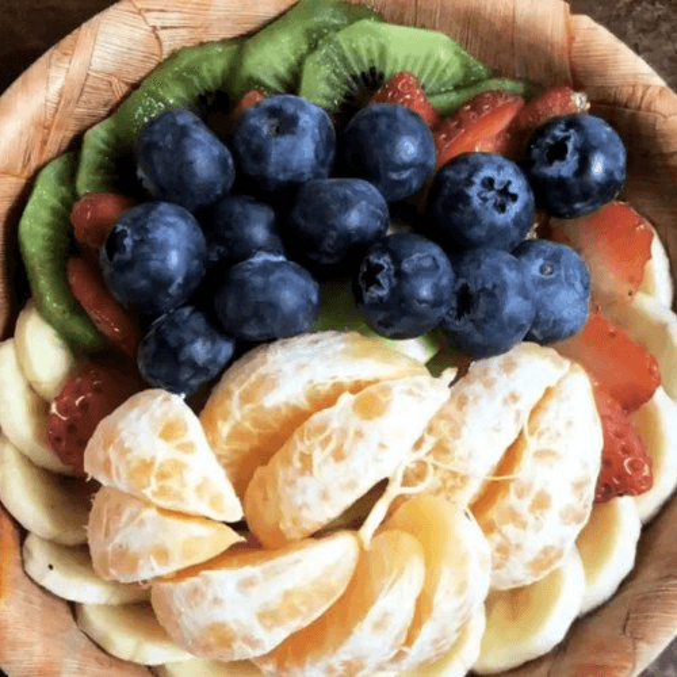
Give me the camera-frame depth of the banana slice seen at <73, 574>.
10.5 in
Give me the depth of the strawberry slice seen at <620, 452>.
10.3 in
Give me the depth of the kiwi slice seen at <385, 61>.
11.1 in
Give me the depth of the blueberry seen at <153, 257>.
9.7 in
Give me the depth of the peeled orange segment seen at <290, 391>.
9.7 in
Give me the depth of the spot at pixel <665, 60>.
12.9 in
